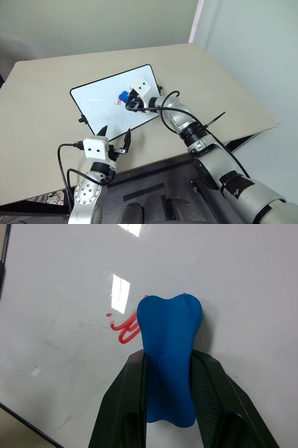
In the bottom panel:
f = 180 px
Input: How far away does point column 275, row 380 sit from the point where this was shot?
a. 0.092 m
b. 0.044 m
Output: a
Input: Camera-to-drawings near column 124, row 328 range?
a. 0.068 m
b. 0.118 m
Output: b
Input: farther from camera: point column 111, row 350 than point column 175, row 332?
a. Yes
b. No
Output: a
